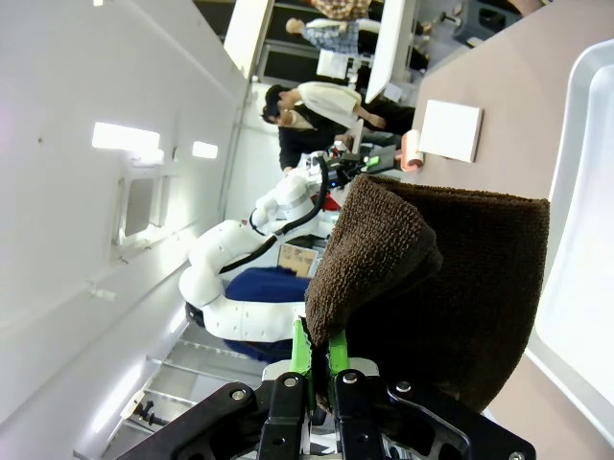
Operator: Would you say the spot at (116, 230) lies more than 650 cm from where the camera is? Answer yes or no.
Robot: no
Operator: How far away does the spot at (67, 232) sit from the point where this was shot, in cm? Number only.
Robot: 194.3
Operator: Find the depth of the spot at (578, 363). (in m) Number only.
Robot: 0.257
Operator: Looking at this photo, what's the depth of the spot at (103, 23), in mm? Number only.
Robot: 1701
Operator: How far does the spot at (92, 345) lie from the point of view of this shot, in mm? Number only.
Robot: 2378
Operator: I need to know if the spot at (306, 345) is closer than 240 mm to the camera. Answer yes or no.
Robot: yes
